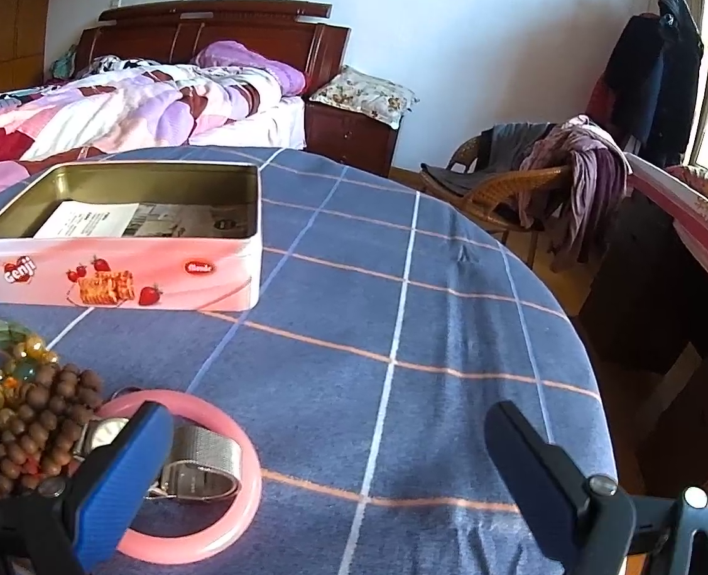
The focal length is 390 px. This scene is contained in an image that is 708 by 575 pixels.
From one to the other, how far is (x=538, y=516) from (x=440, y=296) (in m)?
0.21

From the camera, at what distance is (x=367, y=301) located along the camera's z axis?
0.844ft

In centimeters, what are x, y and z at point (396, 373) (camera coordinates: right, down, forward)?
(2.4, 4.7, 20.6)

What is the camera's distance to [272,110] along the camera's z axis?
1.59 metres

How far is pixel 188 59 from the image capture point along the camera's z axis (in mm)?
1959

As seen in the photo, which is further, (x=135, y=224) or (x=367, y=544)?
(x=135, y=224)

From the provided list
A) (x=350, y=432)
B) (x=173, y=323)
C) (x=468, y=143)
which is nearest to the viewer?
(x=350, y=432)

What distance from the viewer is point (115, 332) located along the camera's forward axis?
0.609ft

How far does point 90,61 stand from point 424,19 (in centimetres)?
233.7

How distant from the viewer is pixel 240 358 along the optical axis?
0.19 meters

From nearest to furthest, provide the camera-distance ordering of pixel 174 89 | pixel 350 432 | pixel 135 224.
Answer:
pixel 350 432 < pixel 135 224 < pixel 174 89

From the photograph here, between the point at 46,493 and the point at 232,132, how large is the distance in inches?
53.03

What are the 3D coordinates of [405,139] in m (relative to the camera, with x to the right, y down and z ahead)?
(0.336, -0.938, 2.307)

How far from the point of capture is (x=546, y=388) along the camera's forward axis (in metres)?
0.20

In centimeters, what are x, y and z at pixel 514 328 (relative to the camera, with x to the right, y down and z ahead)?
(11.3, 2.8, 25.3)

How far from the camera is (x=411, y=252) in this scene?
326 mm

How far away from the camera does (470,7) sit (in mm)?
1788

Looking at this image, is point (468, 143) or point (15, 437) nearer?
point (15, 437)

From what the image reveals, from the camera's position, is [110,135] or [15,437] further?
[110,135]

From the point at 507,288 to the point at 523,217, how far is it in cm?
89.5

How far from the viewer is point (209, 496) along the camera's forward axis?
122 mm

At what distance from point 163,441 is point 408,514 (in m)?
0.10

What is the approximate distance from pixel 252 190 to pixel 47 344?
18.9 centimetres
